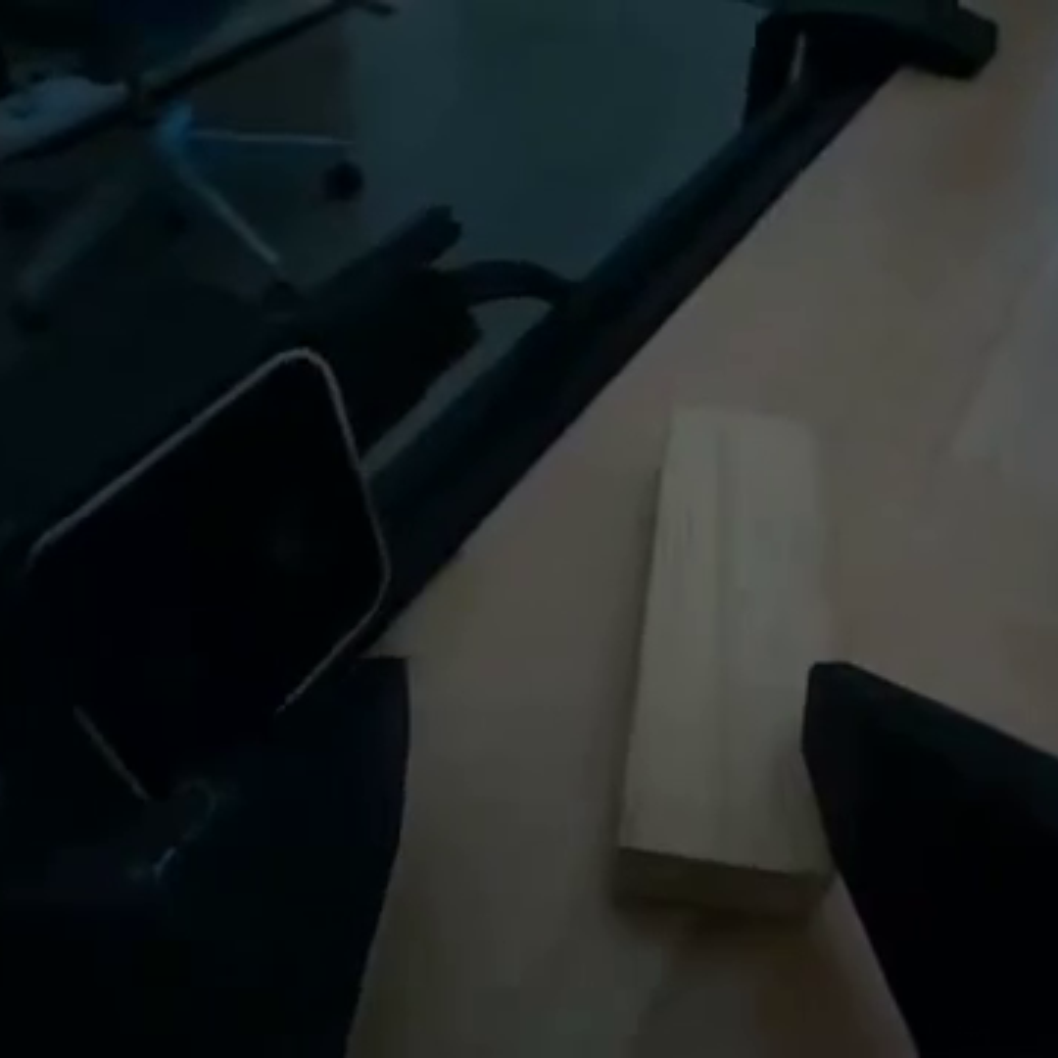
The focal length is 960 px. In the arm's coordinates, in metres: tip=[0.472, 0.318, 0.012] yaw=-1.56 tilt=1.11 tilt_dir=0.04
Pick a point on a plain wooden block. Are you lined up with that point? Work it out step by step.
Plain wooden block: pixel (721, 653)
Spot straight below the gripper: (619, 726)
Offset right in the image ≈ 0.013 m
Offset up in the image ≈ 0.011 m
Image right, in the arm's axes = (cos(yaw), sin(yaw)) = (cos(-1.56), sin(-1.56)) = (0.011, -1.000)
Image up, in the arm's axes = (-sin(yaw), cos(yaw)) = (1.000, 0.011)
Move = offset right × image right + offset up × image up = 0.013 × (0.011, -1.000) + 0.011 × (1.000, 0.011) = (0.011, -0.013) m
Target = tip + move = (0.472, 0.318) + (0.011, -0.013) = (0.483, 0.305) m
Distance to move = √(0.011² + (-0.013)²) = 0.017 m
Lined up (within 0.02 m)? 0.017 < 0.02, so yes
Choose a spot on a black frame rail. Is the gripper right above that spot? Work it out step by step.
Black frame rail: pixel (592, 295)
Spot straight below the gripper: (619, 726)
Offset right in the image ≈ 0.001 m
Offset up in the image ≈ 0.104 m
Image right, in the arm's axes = (cos(yaw), sin(yaw)) = (cos(-1.56), sin(-1.56)) = (0.011, -1.000)
Image up, in the arm's axes = (-sin(yaw), cos(yaw)) = (1.000, 0.011)
Move = offset right × image right + offset up × image up = 0.001 × (0.011, -1.000) + 0.104 × (1.000, 0.011) = (0.104, 0.000) m
Target = tip + move = (0.472, 0.318) + (0.104, 0.000) = (0.576, 0.318) m
Distance to move = √(0.104² + 0.000²) = 0.104 m
Lined up (within 0.02 m)? 0.104 ≥ 0.02, so no
